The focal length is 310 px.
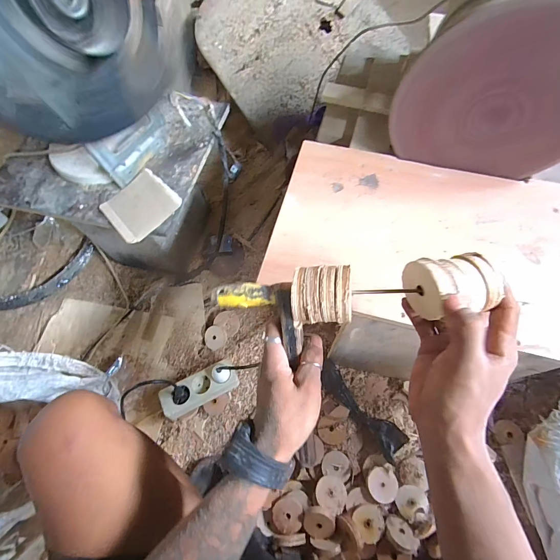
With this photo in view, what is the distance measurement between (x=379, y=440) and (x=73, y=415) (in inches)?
19.83

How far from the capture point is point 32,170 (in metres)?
0.61

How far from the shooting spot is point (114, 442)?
34.6 centimetres

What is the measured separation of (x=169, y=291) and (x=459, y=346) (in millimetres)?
719

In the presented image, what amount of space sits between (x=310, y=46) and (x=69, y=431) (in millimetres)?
1233

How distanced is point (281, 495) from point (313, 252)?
0.46m

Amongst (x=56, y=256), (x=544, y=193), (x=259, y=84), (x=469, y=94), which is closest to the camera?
(x=469, y=94)

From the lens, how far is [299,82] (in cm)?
103.4

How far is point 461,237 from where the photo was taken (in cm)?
45.1

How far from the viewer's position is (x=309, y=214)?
47.0 cm

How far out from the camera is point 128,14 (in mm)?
353

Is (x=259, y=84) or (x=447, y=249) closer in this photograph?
(x=447, y=249)

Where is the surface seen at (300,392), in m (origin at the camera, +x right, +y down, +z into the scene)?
(0.019, 0.104, 0.284)

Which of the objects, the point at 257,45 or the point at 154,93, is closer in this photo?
the point at 154,93

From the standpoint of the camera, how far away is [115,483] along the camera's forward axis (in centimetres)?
32.7

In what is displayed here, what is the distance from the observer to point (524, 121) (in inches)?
16.63

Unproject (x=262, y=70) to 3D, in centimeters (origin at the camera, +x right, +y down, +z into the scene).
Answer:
(-5.9, -71.6, 105.7)

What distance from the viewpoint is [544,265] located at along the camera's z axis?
433mm

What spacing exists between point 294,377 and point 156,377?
518mm

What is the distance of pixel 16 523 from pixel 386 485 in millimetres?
568

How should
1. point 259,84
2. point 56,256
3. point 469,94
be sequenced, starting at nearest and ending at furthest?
1. point 469,94
2. point 56,256
3. point 259,84

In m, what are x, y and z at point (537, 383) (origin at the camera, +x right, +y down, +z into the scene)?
(0.525, 0.212, 0.631)
